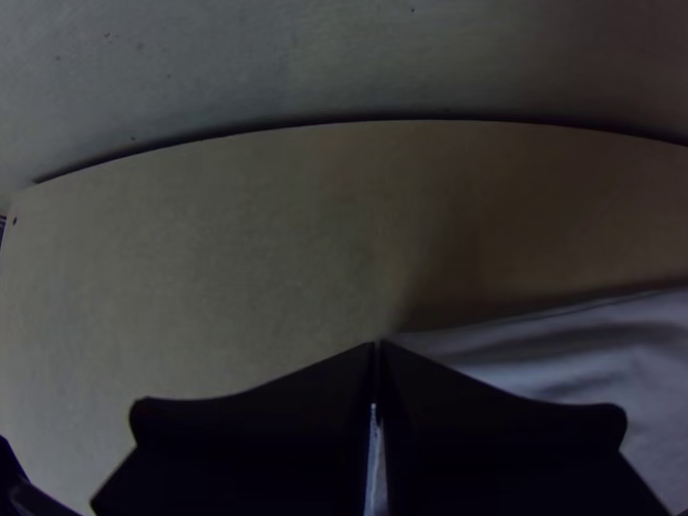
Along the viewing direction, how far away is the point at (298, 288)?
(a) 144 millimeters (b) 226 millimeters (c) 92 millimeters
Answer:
a
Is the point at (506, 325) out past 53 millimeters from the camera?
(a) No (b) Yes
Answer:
b
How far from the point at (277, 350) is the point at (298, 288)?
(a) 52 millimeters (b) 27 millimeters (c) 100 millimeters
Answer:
b
